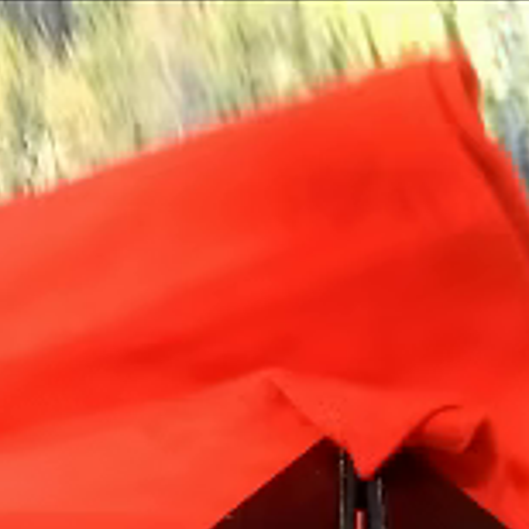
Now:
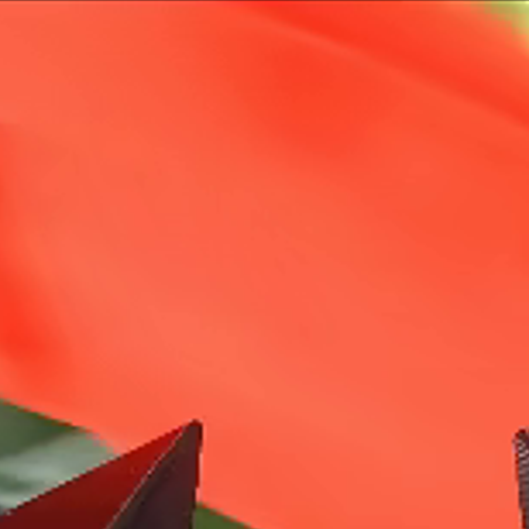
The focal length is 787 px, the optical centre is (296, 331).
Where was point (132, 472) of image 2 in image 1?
on the gripper
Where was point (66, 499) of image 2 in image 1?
on the gripper
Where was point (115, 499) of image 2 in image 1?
on the gripper
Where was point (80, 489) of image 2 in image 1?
on the gripper
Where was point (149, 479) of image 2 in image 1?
on the gripper
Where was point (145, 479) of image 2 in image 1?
on the gripper
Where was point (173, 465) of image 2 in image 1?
on the gripper
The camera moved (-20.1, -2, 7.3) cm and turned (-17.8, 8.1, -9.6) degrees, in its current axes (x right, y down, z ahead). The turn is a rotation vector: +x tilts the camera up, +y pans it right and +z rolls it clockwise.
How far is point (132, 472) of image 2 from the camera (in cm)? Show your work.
Match in image 1: it moves with the camera, so can't triangulate
Estimated depth: about 13.7 cm
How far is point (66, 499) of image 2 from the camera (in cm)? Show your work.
Match in image 1: it moves with the camera, so can't triangulate
Estimated depth: about 12.4 cm
